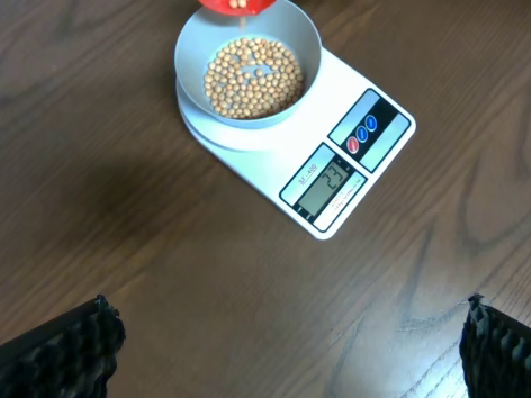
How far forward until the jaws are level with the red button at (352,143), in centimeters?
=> 26.4 cm
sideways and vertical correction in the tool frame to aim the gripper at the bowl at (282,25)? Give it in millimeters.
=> 10 mm left; 66 mm up
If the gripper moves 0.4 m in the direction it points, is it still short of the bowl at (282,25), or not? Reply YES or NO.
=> NO
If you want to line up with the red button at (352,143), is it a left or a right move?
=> right
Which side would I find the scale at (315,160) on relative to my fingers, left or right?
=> right
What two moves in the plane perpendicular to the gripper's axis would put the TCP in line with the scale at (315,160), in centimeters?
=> 2.0 cm right; 4.9 cm down
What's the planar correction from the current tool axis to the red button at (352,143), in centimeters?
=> 5.6 cm right; 3.7 cm down
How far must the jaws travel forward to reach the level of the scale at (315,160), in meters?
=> 0.251 m
